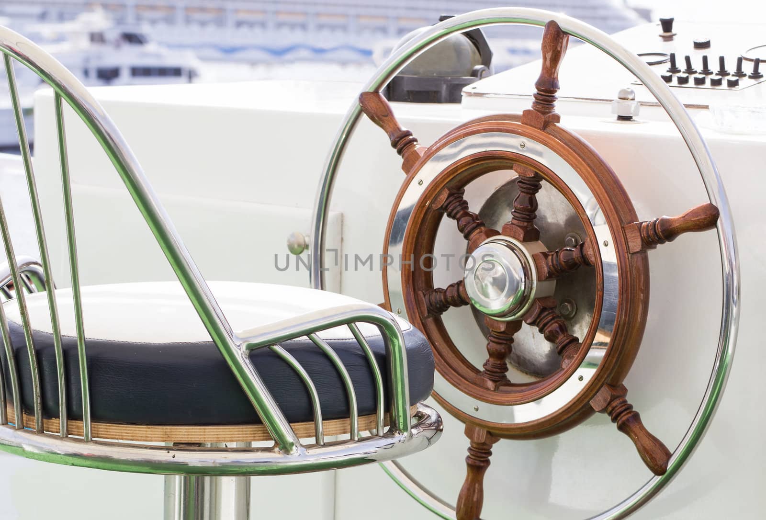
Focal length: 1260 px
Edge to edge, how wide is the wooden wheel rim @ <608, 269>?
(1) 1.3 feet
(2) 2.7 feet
1
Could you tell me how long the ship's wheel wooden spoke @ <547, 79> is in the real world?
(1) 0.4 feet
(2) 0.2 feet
1
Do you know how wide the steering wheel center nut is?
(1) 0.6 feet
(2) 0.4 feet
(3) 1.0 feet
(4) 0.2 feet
2
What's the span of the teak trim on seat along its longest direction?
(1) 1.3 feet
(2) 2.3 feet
1
